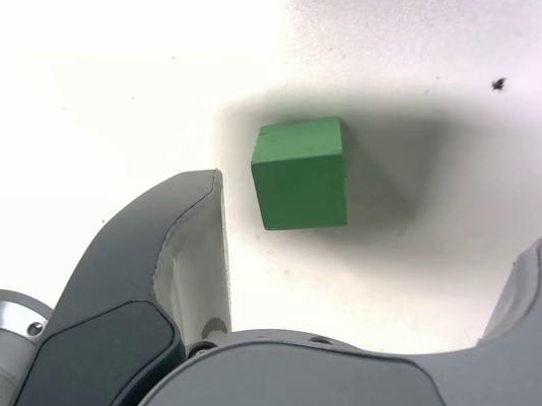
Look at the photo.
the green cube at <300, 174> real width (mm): 40
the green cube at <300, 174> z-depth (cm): 17.5
